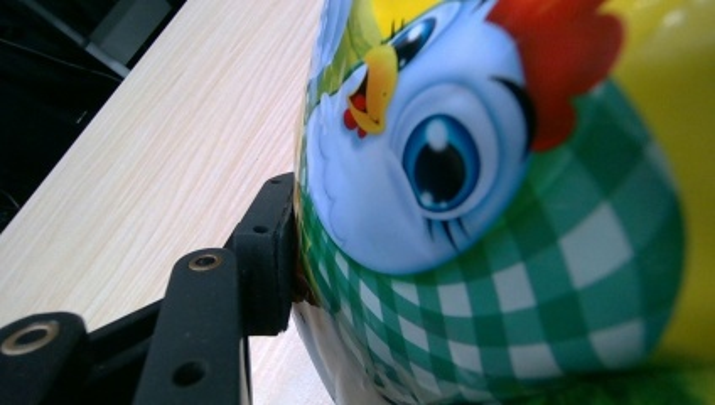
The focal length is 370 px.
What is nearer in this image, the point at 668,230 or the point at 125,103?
the point at 668,230

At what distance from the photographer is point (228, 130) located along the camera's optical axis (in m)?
0.301

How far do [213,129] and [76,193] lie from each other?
186 mm

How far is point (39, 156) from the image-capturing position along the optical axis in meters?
1.528

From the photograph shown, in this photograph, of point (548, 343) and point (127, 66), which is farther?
point (127, 66)

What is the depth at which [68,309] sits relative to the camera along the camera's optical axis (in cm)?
29.8

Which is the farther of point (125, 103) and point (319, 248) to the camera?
point (125, 103)

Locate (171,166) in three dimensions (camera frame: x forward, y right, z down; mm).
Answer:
(317, -162, -32)

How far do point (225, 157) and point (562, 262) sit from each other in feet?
0.917

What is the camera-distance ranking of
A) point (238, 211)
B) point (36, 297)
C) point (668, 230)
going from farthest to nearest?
point (36, 297) → point (238, 211) → point (668, 230)

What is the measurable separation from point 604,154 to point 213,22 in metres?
0.447

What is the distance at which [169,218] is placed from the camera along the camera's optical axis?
0.288 metres

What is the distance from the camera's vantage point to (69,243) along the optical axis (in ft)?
1.112

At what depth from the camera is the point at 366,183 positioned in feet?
0.198

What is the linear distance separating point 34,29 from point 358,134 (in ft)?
6.388

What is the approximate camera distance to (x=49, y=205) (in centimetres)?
39.1

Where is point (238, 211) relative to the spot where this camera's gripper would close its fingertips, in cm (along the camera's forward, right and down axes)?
(14.3, -9.3, 0.4)

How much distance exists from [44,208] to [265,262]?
45.7 cm

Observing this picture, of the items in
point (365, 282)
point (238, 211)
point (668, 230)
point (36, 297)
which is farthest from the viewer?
point (36, 297)

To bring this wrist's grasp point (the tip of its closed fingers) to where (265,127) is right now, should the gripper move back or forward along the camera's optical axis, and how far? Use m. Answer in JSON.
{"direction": "forward", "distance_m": 0.169}

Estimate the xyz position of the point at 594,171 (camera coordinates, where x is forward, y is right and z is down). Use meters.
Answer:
(0.040, 0.026, -0.003)

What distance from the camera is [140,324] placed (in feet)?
0.211

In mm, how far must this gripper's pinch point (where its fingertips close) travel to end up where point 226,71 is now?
293

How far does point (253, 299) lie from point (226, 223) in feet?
0.658

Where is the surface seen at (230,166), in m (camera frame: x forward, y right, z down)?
(0.281, -0.098, -0.028)

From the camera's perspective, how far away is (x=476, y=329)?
0.053m

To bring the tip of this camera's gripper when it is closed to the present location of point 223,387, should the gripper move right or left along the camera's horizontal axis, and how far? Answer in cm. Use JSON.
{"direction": "left", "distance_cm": 2.6}
